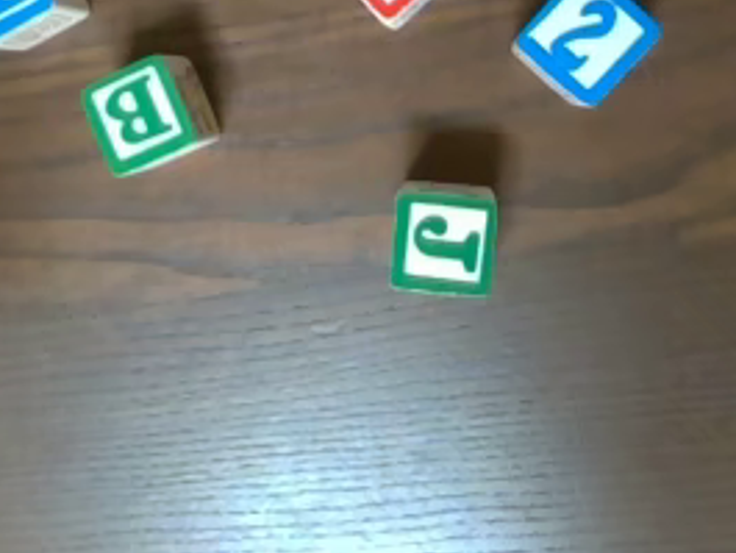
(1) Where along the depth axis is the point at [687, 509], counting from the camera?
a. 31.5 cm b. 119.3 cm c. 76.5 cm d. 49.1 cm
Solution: a
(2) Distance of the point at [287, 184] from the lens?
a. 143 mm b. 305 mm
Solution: b
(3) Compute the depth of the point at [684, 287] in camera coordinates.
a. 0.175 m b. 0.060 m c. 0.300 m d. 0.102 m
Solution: c
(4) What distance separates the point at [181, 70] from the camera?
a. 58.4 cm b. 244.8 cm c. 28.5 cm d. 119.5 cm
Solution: c
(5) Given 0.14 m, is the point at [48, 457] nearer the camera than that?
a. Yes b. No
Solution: b
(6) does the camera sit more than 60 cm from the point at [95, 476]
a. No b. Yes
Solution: a
